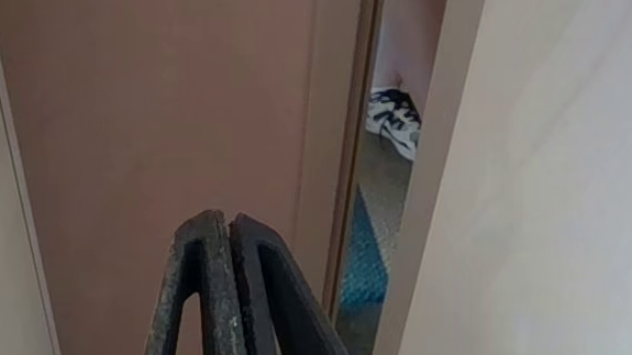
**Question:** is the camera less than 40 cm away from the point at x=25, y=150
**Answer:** no

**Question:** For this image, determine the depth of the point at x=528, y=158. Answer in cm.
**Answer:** 58.6

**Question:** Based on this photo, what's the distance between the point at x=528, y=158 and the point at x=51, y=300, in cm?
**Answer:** 46.7

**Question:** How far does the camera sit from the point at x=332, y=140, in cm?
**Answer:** 63.6

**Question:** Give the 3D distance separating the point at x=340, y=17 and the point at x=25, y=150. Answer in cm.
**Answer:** 28.6

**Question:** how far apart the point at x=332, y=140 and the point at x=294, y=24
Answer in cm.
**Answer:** 11.2

